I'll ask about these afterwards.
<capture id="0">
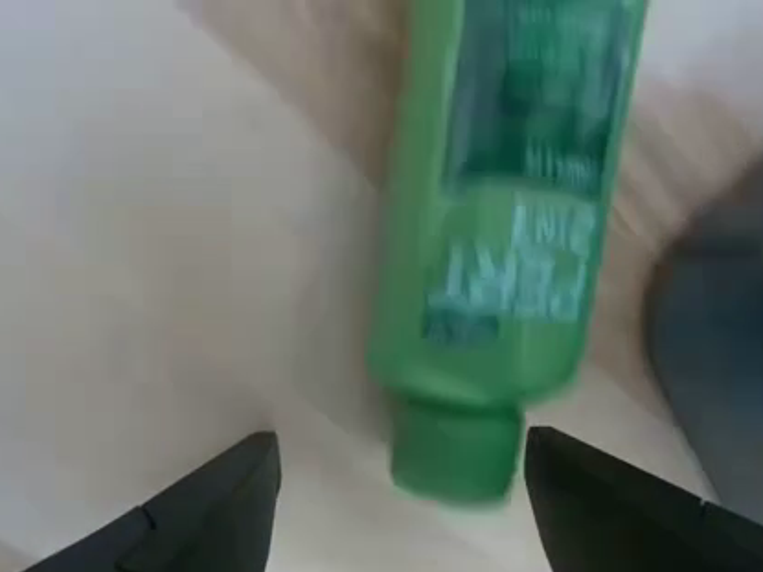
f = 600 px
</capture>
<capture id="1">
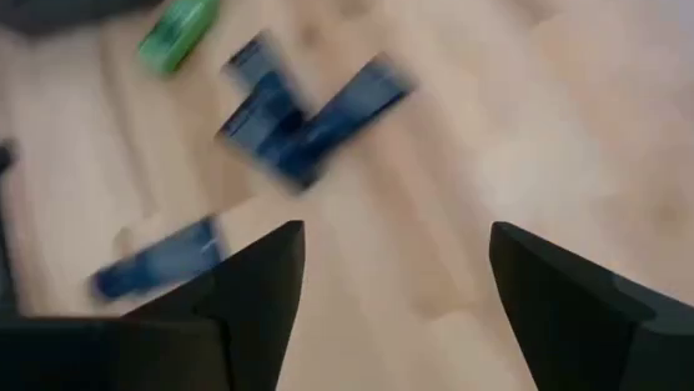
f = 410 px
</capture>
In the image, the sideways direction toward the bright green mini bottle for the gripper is left.
